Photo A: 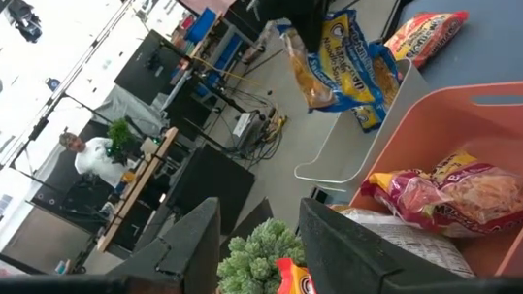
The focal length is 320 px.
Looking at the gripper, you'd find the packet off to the right in this shot.
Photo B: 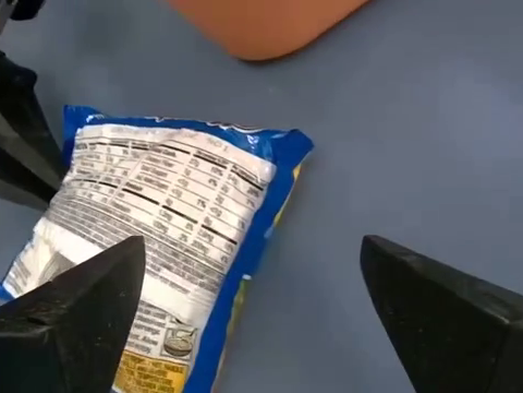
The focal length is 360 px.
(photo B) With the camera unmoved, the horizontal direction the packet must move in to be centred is right.
